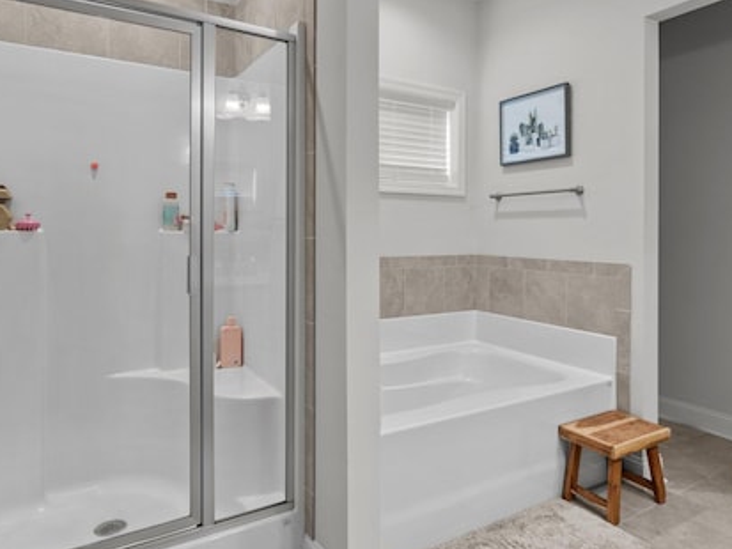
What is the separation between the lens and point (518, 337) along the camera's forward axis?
10.4 feet

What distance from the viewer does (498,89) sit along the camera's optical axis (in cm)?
329

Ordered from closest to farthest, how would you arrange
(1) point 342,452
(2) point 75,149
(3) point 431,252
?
(1) point 342,452, (2) point 75,149, (3) point 431,252

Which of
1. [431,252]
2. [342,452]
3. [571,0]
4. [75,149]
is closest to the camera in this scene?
[342,452]

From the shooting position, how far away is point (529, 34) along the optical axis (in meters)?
3.05

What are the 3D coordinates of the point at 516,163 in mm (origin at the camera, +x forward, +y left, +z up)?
(3170, -908, 670)

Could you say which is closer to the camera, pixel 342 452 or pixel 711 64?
pixel 342 452

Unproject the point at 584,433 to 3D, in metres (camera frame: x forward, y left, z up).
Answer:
(2.33, -0.93, -0.67)

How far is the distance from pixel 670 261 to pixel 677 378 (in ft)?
2.36

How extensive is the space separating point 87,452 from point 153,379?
343 mm

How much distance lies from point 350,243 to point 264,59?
0.76 m

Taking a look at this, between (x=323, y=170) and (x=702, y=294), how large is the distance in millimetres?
2571

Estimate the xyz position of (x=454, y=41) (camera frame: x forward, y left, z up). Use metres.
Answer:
(3.31, -0.57, 1.49)

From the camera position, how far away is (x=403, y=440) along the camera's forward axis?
1982mm

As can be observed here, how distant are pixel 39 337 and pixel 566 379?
2271 millimetres

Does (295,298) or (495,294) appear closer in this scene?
(295,298)

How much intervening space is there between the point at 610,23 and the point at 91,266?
104 inches

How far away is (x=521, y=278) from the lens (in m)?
3.17

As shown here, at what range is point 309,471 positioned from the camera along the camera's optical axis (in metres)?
1.95

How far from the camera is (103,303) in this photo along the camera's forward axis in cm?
216

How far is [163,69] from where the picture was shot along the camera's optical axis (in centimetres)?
185

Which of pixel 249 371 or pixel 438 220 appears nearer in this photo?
pixel 249 371

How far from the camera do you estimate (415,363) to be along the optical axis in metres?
3.12
